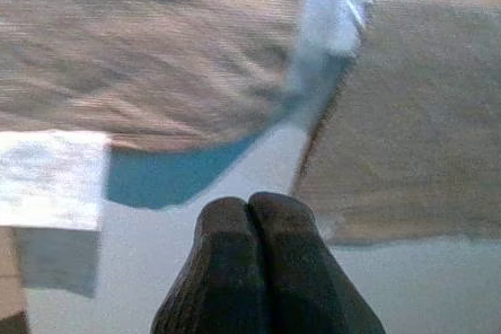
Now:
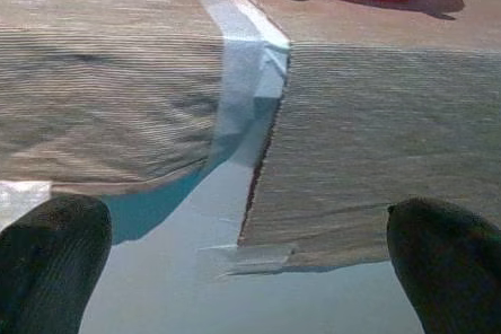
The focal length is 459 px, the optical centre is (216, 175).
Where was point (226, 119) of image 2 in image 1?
[294, 73]
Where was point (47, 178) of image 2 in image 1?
[104, 129]
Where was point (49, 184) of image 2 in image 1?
[105, 136]
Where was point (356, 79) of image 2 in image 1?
[432, 36]
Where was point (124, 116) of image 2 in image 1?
[193, 63]
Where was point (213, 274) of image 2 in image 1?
hidden
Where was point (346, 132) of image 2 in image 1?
[413, 95]
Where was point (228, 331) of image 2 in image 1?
hidden
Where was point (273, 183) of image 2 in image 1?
[330, 148]
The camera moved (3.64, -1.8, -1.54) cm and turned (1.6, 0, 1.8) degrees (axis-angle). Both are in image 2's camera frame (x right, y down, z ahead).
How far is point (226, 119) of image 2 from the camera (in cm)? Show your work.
Match in image 1: (294, 73)
Lens distortion: small
With the camera's turn undone = (294, 73) rotated by (-1.6, 0, -1.8) degrees = (291, 84)
Disparity in x = 291 - 226 = 65 px
Pixels from centre = 291 - 216 = 75 px
Depth = (focal length * move right - pixels from centre * move ahead) / disparity = (459 * 3.64 - 75 * (-1.54)) / 65 = (1670.76 - (-115.5)) / 65 = 1786.26 / 65 = 27.5 cm
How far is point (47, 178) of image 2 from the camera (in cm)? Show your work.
Match in image 1: (104, 129)
Lens distortion: small
With the camera's turn undone = (104, 129) rotated by (-1.6, 0, -1.8) degrees = (103, 145)
Disparity in x = 103 - 47 = 56 px
Pixels from centre = 103 - 216 = -113 px
Depth = (focal length * move right - pixels from centre * move ahead) / disparity = (459 * 3.64 - (-113) * (-1.54)) / 56 = (1670.76 - 174.02) / 56 = 1496.74 / 56 = 26.7 cm
